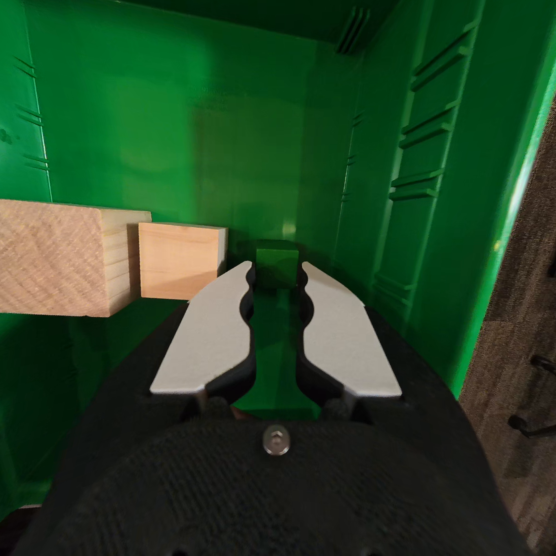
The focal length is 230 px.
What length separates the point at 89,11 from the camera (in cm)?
12.2

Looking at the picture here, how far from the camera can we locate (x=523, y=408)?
4.100 ft

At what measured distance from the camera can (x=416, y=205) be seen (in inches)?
3.99

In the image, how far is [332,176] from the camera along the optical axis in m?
0.157

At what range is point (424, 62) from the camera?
0.322 ft

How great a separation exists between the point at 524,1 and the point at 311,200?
0.353ft

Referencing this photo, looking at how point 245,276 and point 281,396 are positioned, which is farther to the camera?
point 281,396

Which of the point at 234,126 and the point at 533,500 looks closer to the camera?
the point at 234,126

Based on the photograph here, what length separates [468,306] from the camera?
7.9cm

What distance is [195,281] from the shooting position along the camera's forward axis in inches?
4.85

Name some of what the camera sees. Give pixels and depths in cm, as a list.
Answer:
- long green block (277, 268): 14.0 cm
- green plastic bin (180, 120): 13.9 cm

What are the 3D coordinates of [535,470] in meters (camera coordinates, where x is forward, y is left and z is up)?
(1.392, -1.537, -1.148)

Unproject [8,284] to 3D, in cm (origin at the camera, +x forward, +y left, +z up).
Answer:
(10.4, 12.0, -0.3)

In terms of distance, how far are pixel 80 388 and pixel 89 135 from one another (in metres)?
0.171

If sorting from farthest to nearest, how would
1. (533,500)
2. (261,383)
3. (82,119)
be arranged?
(533,500), (261,383), (82,119)

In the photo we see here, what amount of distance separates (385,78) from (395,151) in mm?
44

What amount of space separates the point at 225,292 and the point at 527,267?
1.456 metres

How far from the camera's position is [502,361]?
45.31 inches
